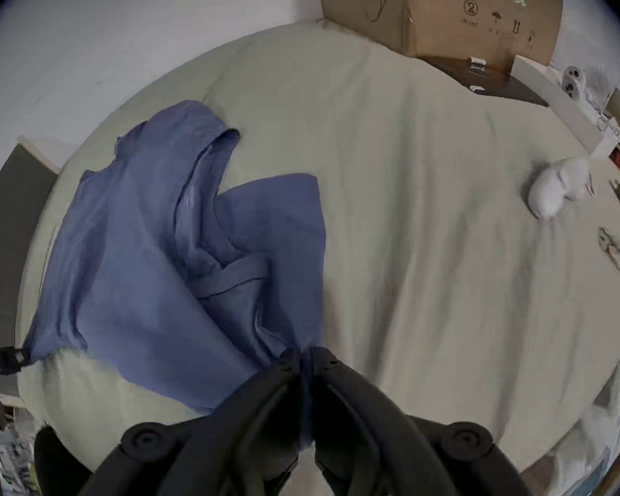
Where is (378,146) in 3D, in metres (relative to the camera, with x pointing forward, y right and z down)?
(0.192, 0.065, -0.097)

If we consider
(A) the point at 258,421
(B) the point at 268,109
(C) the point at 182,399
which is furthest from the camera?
(B) the point at 268,109

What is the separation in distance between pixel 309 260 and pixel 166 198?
0.17m

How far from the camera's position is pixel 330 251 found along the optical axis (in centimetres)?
15.9

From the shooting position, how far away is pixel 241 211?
185 millimetres

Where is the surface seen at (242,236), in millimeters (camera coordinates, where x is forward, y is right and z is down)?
(174, -55, -10)

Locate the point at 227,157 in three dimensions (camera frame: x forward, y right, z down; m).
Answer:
(0.221, -0.089, -0.100)

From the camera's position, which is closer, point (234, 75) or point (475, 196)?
point (475, 196)

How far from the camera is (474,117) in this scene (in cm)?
19.8

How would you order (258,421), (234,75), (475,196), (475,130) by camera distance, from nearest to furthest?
1. (258,421)
2. (475,196)
3. (475,130)
4. (234,75)

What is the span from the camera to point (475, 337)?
0.12 metres

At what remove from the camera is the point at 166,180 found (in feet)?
0.68

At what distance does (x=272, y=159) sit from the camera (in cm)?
20.7

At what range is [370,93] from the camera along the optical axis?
23.5 cm

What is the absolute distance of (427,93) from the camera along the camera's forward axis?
8.91 inches

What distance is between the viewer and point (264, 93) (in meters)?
0.28

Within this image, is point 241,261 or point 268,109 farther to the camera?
point 268,109

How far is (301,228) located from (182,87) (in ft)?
1.76

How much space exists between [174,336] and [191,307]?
0.102 feet

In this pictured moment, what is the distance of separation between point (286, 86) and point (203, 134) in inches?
5.69

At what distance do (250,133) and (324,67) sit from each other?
194 millimetres

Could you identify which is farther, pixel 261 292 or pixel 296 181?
pixel 296 181

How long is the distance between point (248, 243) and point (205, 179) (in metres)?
0.10
